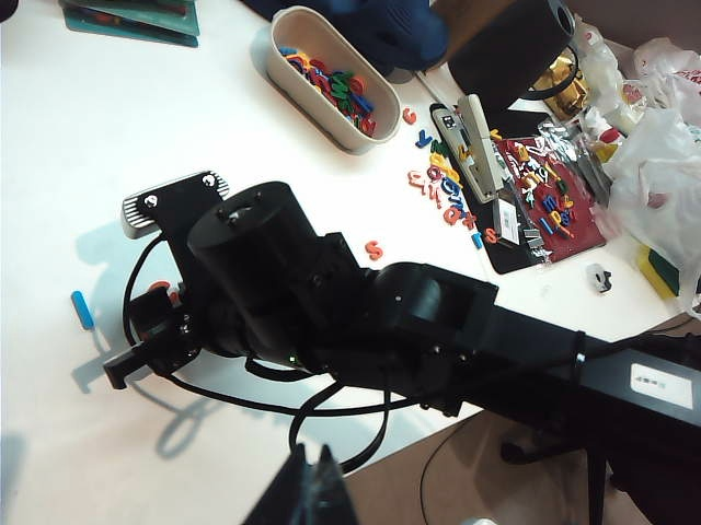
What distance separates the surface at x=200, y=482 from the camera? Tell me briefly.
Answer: About 40.2cm.
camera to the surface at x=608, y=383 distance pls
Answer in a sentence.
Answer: I'd say 22.5cm.
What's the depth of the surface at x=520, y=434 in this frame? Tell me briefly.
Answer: Estimated at 180.3cm.
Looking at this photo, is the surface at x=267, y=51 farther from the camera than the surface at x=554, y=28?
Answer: No.
